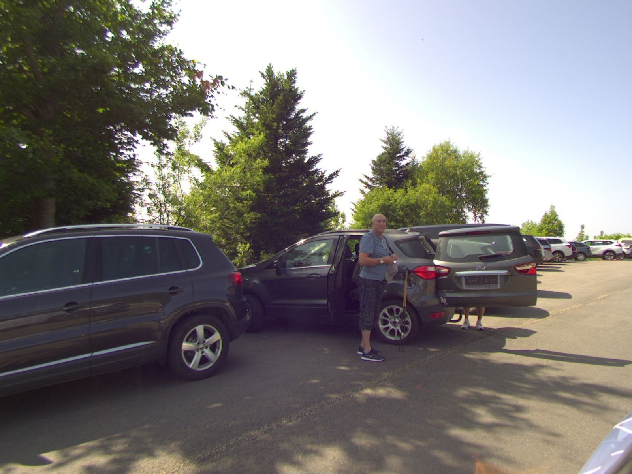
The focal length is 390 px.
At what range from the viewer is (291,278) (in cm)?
628

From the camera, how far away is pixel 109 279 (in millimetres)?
3753

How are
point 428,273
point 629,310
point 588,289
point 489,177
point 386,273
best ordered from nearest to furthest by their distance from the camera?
point 386,273
point 428,273
point 629,310
point 588,289
point 489,177

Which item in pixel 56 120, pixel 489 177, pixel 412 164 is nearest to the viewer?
pixel 56 120

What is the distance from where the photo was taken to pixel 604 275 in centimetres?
1570

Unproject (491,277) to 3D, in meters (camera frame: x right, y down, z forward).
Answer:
(2.32, 0.52, 5.20)

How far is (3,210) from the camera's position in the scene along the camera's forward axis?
24.7 feet

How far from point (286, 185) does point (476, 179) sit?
1882cm

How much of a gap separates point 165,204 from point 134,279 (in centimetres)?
679

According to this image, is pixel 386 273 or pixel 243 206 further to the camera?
pixel 243 206

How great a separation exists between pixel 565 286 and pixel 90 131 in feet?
43.8

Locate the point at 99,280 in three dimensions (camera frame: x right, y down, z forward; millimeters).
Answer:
(-2060, 397, 3725)

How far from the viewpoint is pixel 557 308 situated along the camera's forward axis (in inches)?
323

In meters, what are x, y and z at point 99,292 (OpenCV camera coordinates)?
(-2.01, 0.50, 3.64)

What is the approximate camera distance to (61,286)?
3.50 m

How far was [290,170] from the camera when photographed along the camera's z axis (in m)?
14.7

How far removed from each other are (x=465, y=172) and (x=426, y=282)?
2592 centimetres

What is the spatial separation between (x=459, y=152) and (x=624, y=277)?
59.8ft

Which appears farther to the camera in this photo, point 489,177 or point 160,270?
point 489,177

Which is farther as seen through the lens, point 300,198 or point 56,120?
point 300,198

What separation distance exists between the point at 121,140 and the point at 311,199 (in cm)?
753

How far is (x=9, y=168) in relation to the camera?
20.4 feet

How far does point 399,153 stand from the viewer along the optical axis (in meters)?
29.2
